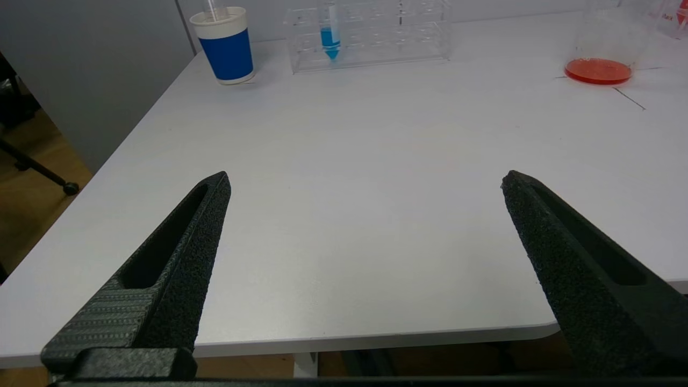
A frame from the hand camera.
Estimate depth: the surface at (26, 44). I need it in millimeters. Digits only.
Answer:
742
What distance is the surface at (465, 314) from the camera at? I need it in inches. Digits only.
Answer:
8.7
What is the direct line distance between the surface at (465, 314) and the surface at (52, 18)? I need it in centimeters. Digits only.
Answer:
92.9
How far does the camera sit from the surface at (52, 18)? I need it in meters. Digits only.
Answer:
0.702
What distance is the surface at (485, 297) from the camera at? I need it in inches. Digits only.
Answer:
9.0
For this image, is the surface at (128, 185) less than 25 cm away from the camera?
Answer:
no
